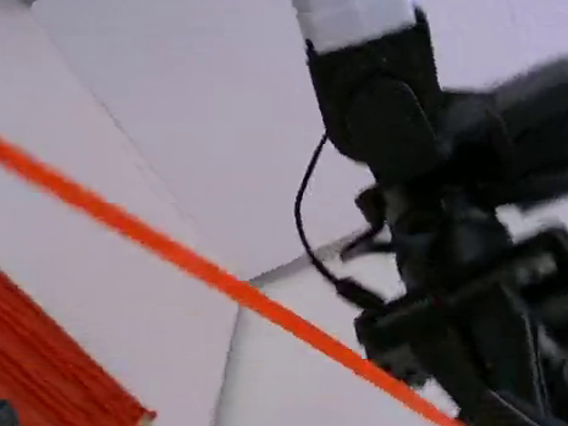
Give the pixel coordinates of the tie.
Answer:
(159, 245)

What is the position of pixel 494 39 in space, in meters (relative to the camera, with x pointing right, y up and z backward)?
(0.294, 0.242, -0.714)

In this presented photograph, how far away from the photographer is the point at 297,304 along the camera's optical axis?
867 millimetres

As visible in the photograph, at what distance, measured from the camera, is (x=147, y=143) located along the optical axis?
0.825 meters

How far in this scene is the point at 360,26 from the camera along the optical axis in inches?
8.85

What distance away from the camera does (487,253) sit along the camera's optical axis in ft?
0.734

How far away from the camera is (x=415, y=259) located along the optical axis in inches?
9.70

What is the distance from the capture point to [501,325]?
0.633 ft

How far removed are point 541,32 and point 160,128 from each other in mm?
584

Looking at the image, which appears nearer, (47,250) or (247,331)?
(47,250)

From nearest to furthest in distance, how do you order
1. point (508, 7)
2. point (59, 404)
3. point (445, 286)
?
point (445, 286), point (59, 404), point (508, 7)

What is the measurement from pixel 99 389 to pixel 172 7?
542 millimetres

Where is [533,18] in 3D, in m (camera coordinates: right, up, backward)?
(0.339, 0.264, -0.700)

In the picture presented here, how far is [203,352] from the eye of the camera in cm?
75.2

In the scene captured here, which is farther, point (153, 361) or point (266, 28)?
point (266, 28)

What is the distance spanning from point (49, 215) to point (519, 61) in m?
0.683

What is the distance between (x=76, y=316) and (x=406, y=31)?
1.589 feet

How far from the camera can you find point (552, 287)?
0.211 m
